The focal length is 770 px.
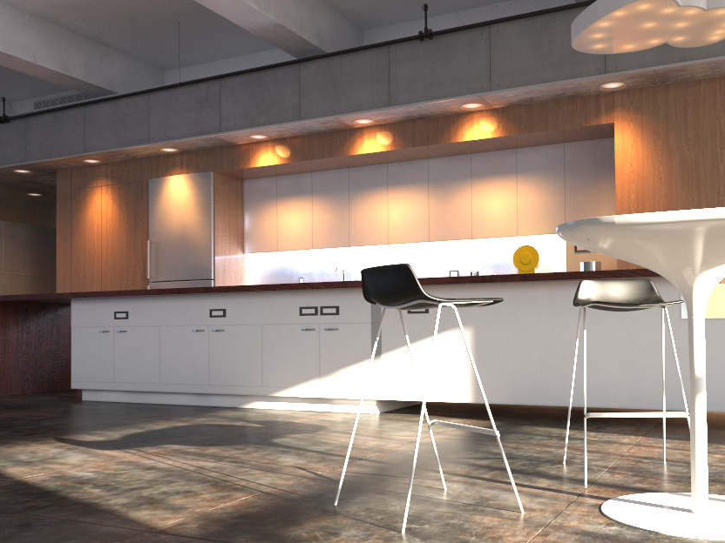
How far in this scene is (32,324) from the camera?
25.8ft

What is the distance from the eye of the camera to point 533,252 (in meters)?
7.49

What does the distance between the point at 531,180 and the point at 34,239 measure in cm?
722

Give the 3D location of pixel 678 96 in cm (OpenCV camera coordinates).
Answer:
(272, -151, 666)

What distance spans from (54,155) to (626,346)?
743 centimetres

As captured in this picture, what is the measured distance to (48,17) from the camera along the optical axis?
8436 millimetres

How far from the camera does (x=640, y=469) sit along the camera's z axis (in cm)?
326

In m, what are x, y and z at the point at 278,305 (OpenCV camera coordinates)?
(-0.64, 0.26, 5.93)

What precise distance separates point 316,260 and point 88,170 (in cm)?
322

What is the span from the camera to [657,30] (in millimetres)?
5349

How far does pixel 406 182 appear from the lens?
27.7 ft

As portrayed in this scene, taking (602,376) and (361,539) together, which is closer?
(361,539)

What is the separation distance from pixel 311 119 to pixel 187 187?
204 cm

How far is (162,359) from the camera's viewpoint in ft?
21.1

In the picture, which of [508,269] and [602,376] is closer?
[602,376]

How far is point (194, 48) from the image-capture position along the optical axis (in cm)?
934

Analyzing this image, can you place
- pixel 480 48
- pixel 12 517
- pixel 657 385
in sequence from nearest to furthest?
pixel 12 517 → pixel 657 385 → pixel 480 48

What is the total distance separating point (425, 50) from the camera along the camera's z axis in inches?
286

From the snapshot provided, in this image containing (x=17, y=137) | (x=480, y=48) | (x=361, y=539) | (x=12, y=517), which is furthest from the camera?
(x=17, y=137)

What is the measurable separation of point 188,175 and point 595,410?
553 cm

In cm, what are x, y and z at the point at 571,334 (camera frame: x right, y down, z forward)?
(133, 40, 488)

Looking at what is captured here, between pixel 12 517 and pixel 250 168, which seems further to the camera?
pixel 250 168

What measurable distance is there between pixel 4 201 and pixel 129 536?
9.86 m
